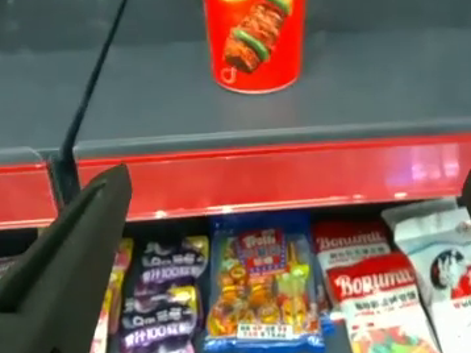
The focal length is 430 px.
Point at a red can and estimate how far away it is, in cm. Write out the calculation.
Position in the image: (251, 23)
Opposite edges: (207, 25), (303, 25)
Span in pixels = 303 - 207 = 96 px
Actual span: about 6.2 cm
Depth = focal length * actual span / span in pixels = 430 * 6.2 / 96 = 27.8 cm
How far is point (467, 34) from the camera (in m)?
0.358
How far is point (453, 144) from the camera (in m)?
0.262
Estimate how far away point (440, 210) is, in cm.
68.0
